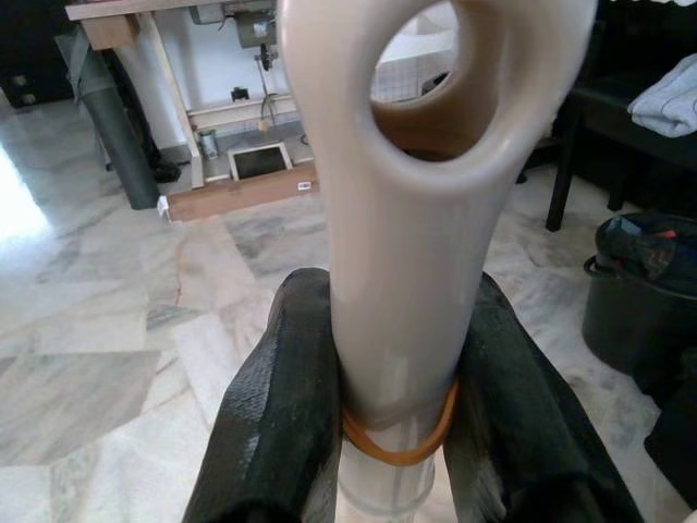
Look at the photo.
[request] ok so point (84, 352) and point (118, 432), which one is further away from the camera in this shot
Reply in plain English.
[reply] Point (84, 352), I'd say.
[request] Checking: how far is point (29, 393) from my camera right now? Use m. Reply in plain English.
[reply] Around 1.071 m.
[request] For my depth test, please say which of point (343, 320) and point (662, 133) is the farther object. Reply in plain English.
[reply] It's point (662, 133).
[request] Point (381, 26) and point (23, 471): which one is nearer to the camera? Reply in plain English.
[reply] The nearer one is point (381, 26).
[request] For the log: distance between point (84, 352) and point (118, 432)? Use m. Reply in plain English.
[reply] About 0.306 m, straight-line.
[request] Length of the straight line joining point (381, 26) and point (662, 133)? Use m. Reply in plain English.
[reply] Looks like 1.087 m.
